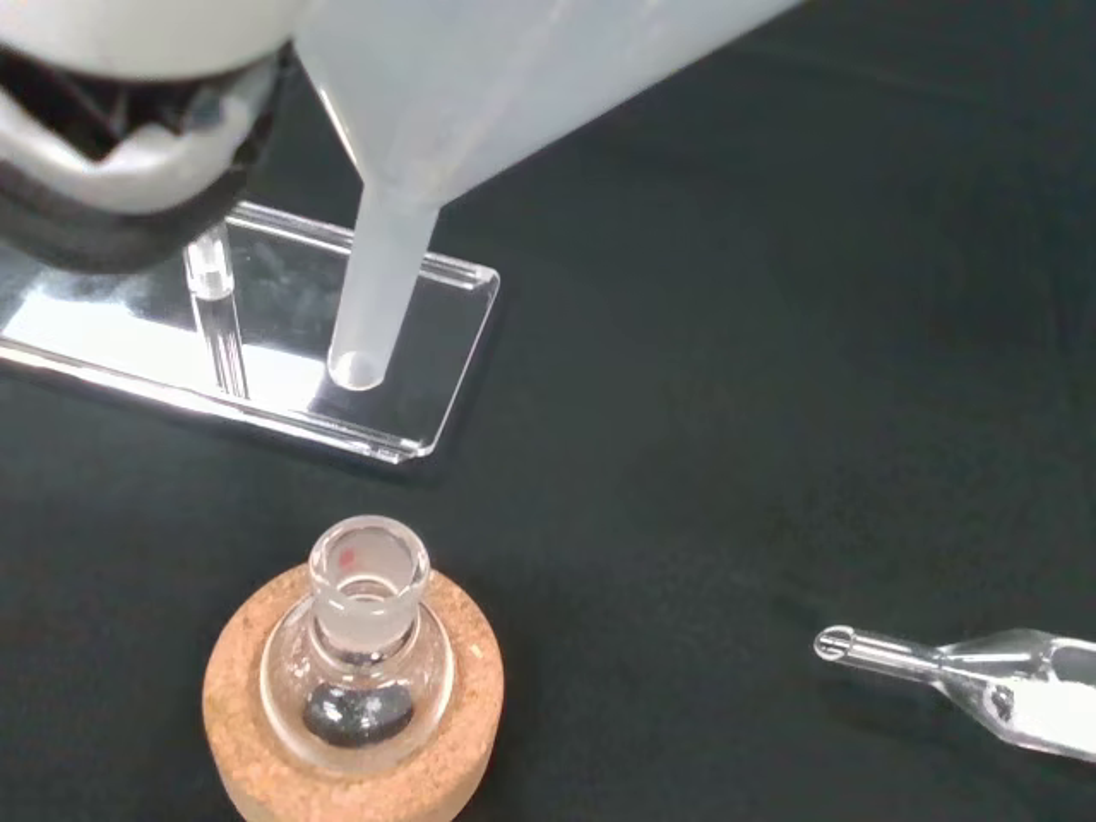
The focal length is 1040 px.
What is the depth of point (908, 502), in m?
0.407
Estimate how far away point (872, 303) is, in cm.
46.0
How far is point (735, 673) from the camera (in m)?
0.361
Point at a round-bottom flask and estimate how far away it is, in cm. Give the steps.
Location: (355, 672)
Edges: (290, 611), (451, 691)
Size in the image = sqrt((451 - 290)^2 + (691 - 611)^2) = 180 px
True size ≈ 5.4 cm
Depth = focal length * true size / size in the image = 1040 * 5.4 / 180 = 31.2 cm
